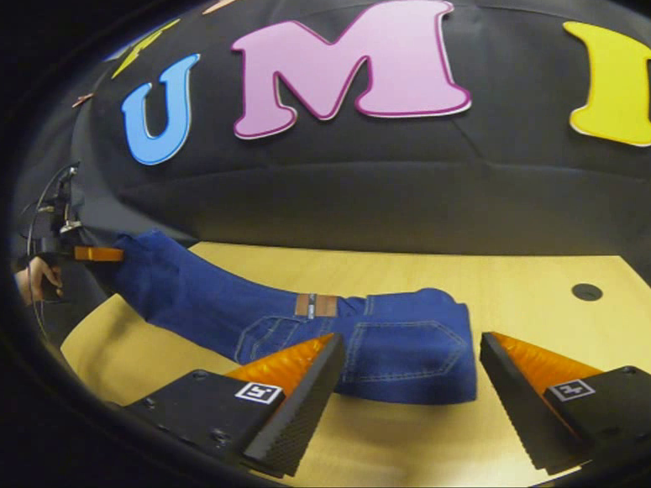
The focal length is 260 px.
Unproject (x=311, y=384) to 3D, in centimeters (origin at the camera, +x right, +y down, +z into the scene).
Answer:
(-1.1, 6.5, 9.0)

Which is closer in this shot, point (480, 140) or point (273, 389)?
point (273, 389)

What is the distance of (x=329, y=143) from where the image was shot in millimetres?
353

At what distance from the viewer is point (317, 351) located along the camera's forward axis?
0.125 metres

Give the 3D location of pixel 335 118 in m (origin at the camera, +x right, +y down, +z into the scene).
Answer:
(-0.001, -0.200, 0.318)

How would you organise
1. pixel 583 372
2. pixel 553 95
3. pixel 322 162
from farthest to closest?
pixel 322 162
pixel 553 95
pixel 583 372

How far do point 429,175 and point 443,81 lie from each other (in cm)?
16.1

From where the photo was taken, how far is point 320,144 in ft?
1.181

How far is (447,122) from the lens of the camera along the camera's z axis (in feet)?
0.859

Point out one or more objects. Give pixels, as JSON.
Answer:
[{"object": "back pocket", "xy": [420, 348]}]

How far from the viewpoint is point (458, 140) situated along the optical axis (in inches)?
10.76

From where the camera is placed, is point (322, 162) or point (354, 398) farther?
point (322, 162)

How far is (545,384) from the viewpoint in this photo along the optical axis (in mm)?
52

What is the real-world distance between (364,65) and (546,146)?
0.900 feet

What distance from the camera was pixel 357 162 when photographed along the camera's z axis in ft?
1.186

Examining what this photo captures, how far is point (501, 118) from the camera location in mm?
221

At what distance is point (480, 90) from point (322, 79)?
0.685 feet

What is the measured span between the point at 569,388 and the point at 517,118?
335mm
